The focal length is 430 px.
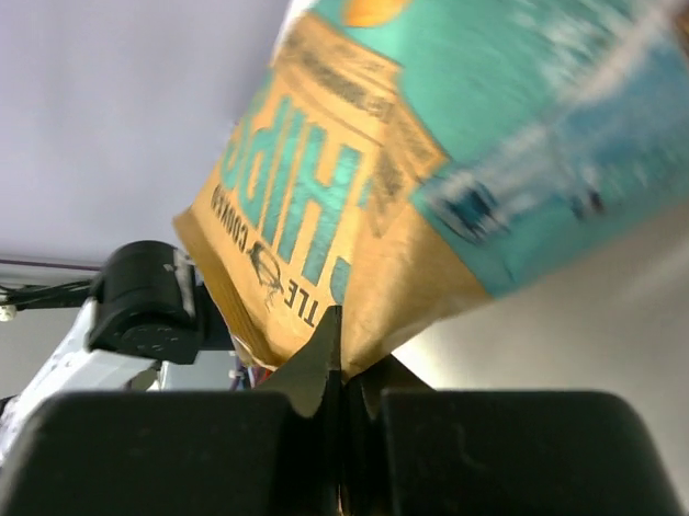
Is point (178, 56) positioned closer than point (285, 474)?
No

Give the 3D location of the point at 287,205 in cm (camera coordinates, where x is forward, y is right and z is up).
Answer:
(17.6, -2.3, 2.1)

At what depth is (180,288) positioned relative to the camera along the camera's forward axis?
33.3 cm

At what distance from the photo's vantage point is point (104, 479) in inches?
1.17

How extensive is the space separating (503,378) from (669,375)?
0.066 metres

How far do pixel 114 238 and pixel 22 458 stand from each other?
2.286ft

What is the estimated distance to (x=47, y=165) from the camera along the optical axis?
1.778 ft

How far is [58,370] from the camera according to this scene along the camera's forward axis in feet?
1.165

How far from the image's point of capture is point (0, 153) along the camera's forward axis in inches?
20.24

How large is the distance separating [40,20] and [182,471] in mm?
570

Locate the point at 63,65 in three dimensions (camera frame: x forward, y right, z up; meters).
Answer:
(0.473, -0.310, 0.213)

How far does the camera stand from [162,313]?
31.8 cm

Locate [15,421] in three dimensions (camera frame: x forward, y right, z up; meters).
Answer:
(0.393, -0.302, -0.150)

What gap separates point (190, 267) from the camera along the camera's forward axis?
1.169 ft

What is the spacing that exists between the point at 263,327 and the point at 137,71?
1.502 feet

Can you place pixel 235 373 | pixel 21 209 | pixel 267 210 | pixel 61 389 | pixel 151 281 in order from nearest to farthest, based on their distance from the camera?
1. pixel 267 210
2. pixel 151 281
3. pixel 61 389
4. pixel 235 373
5. pixel 21 209

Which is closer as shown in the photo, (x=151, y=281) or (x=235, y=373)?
(x=151, y=281)

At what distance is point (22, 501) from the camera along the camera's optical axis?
0.029 m

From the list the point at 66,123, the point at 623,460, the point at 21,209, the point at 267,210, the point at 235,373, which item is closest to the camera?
the point at 623,460

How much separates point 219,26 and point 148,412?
0.560 metres

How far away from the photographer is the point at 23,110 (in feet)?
1.609

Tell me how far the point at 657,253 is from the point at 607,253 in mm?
17

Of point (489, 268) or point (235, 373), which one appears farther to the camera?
point (235, 373)
